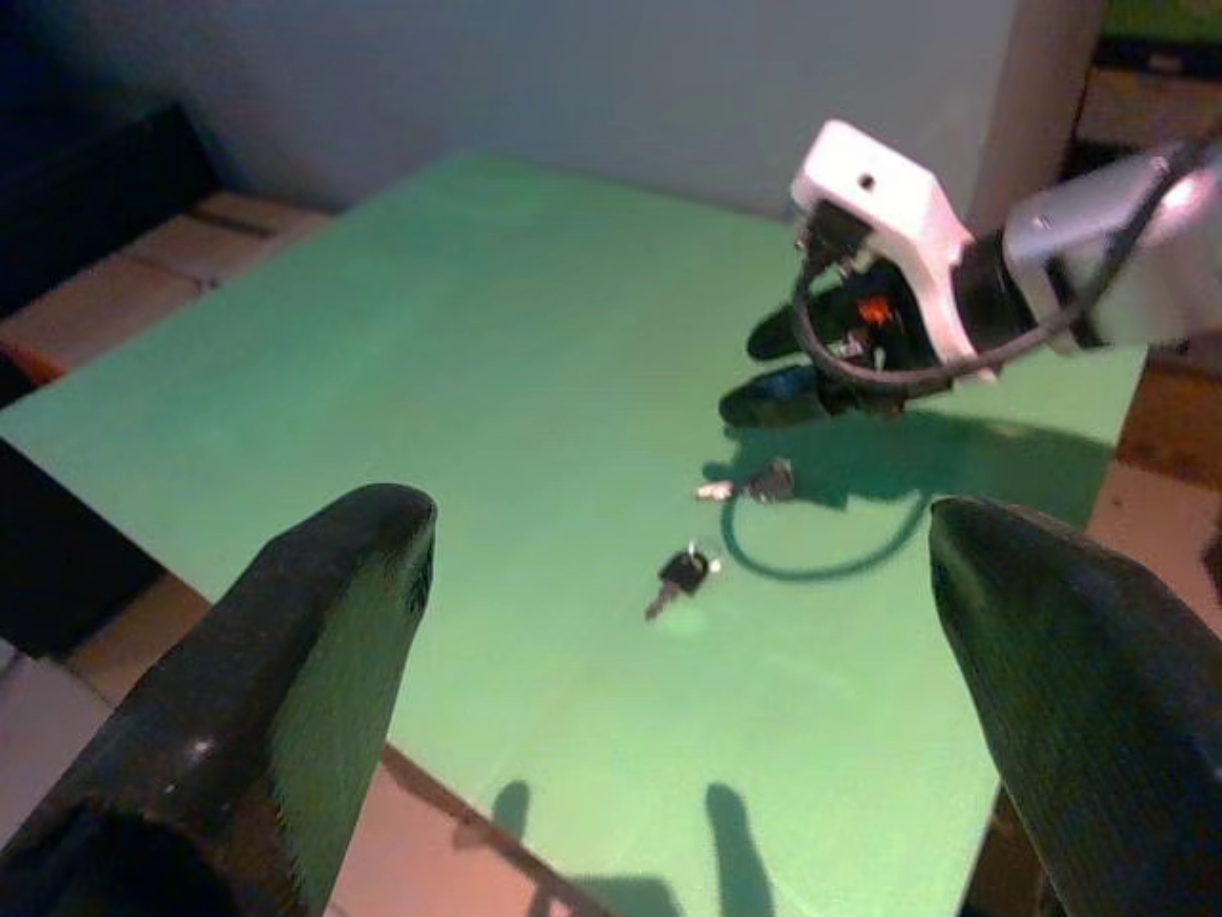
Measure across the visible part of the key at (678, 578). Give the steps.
Real span ~ 3.6 cm
Opposite edges: (649, 605), (703, 555)
Span in the image = sqrt((703 - 649)**2 + (605 - 555)**2) = 74 px
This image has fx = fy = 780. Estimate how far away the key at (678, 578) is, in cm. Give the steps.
Distance = focal length * real span / span in the image = 780 * 3.6 / 74 = 37.9 cm
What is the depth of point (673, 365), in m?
0.49
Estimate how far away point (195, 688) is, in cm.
6.0
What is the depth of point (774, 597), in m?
0.37
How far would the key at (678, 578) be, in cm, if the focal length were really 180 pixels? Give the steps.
Distance = focal length * real span / span in the image = 180 * 3.6 / 74 = 8.8 cm
